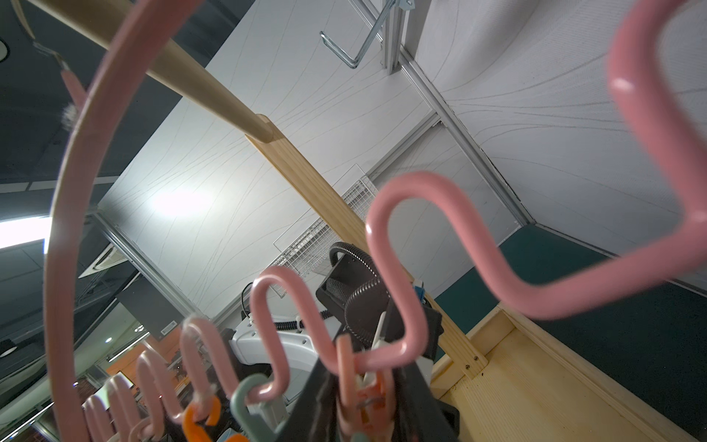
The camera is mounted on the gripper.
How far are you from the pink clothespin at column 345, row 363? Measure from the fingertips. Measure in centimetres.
2.9 cm away.
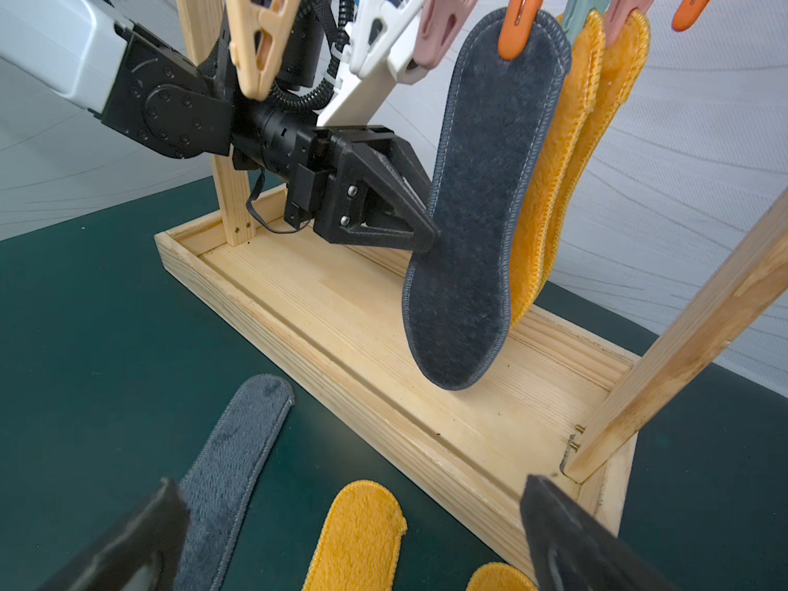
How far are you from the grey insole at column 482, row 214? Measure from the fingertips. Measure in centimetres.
17.0 cm away.
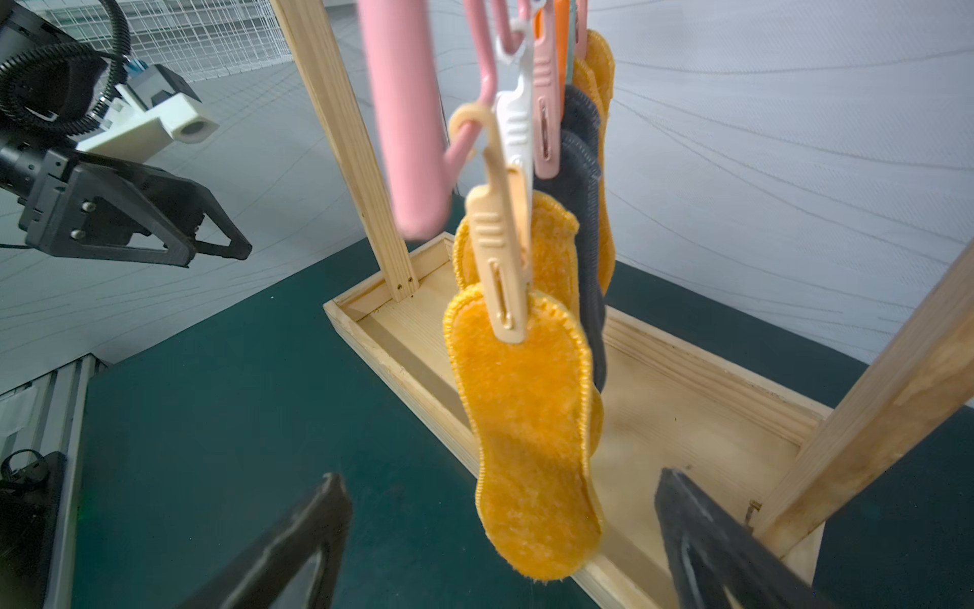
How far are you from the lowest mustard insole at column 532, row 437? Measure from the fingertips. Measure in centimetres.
3.8 cm away.
